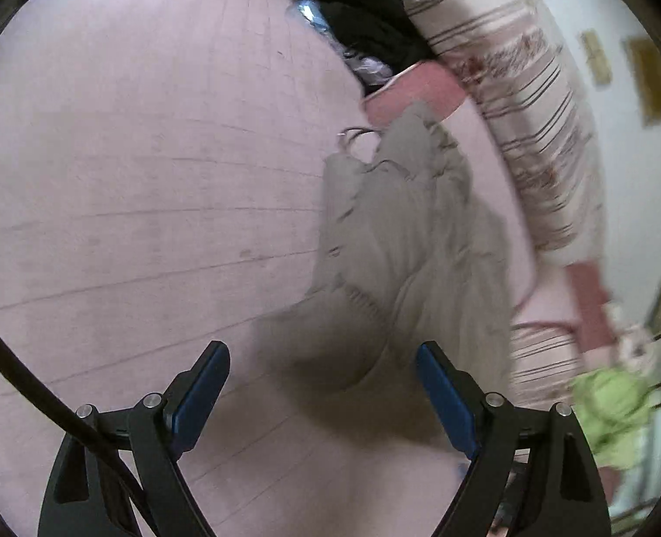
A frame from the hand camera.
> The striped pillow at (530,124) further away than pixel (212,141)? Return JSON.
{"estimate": true}
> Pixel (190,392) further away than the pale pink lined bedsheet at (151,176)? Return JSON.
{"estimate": false}
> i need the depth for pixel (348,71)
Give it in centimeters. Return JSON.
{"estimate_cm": 37.3}
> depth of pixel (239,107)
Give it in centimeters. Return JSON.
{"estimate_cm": 17.7}
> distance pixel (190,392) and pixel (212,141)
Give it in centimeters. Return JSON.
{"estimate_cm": 15.3}
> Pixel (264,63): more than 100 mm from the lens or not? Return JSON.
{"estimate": true}
